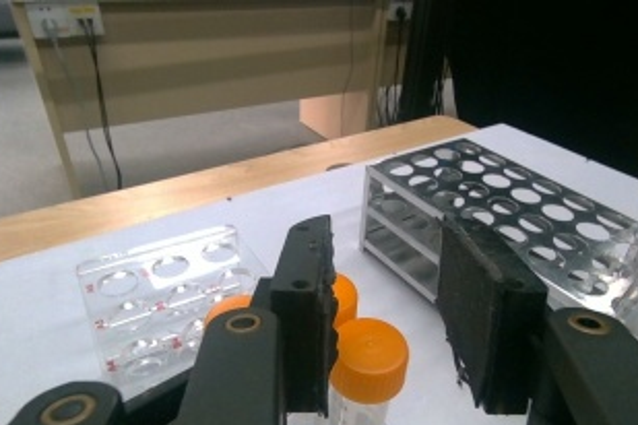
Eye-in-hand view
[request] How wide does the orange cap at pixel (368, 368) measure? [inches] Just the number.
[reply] 0.7
